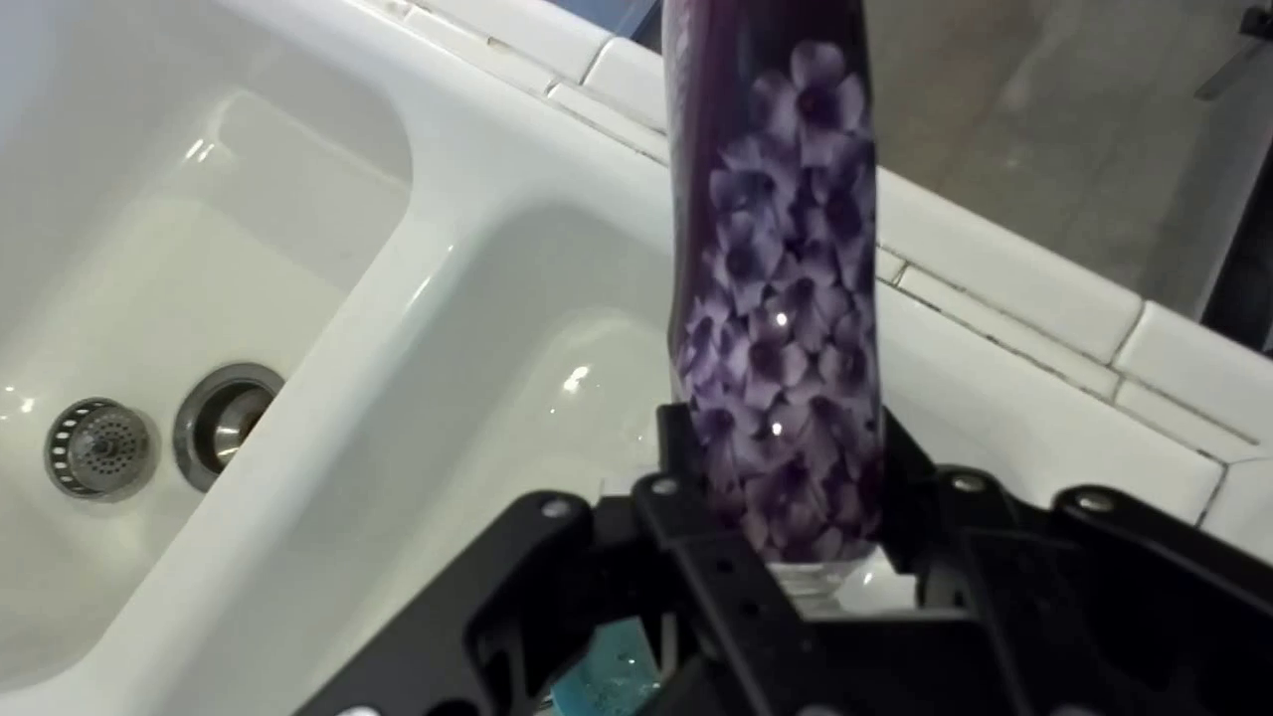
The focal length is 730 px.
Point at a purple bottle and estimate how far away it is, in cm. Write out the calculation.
Location: (771, 331)
Opposite edges: (677, 283), (874, 278)
Size in pixels = √((874 − 677)² + (283 − 278)²) = 197 px
Actual size ≈ 4.0 cm
Depth = focal length × actual size / size in pixels = 730 × 4.0 / 197 = 14.8 cm
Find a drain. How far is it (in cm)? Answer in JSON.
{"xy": [227, 401], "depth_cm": 62.8}
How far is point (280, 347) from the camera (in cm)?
63.3
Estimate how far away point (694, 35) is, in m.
0.144
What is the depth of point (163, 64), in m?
0.634
